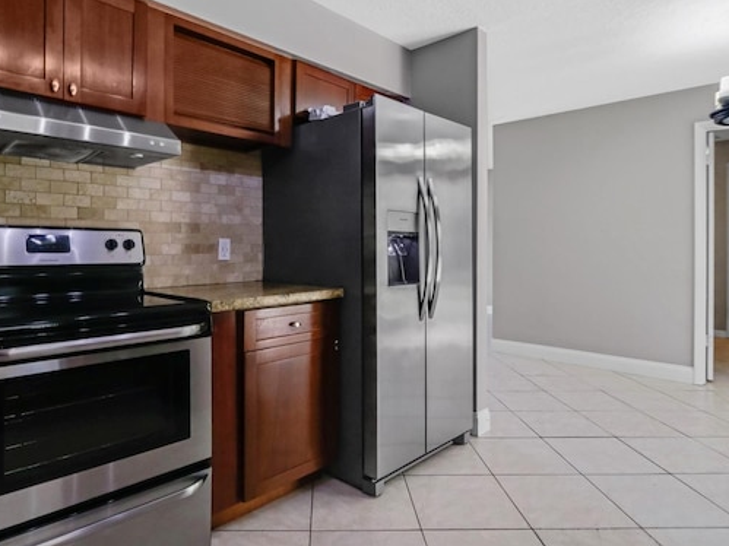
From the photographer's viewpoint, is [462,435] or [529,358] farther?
[529,358]

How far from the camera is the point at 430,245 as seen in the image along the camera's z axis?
97.1 inches

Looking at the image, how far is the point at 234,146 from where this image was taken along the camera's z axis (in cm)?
252

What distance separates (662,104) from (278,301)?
13.4 feet

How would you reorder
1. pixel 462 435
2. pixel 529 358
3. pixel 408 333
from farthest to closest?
pixel 529 358 → pixel 462 435 → pixel 408 333

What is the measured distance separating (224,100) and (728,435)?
351 centimetres

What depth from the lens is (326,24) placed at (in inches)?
105

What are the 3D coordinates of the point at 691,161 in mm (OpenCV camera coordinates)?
(2733, -943, 4225)

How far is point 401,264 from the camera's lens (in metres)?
2.43

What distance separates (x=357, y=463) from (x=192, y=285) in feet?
3.93

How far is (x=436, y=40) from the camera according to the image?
121 inches

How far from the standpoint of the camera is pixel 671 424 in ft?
10.9

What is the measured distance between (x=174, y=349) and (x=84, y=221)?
83 cm

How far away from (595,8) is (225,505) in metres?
3.21

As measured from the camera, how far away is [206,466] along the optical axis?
1804 millimetres

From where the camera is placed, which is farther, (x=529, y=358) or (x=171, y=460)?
(x=529, y=358)

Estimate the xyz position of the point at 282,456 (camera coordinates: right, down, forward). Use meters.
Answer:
(-0.36, 0.81, 2.12)

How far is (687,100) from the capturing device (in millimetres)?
4248

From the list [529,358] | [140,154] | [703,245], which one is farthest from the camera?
[529,358]

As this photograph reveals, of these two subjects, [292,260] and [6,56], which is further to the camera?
[292,260]

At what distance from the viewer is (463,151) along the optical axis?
2762 millimetres

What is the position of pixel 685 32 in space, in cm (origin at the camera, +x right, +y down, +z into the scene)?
(205, -154, 320)

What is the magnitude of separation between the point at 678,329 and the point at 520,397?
1.64 meters
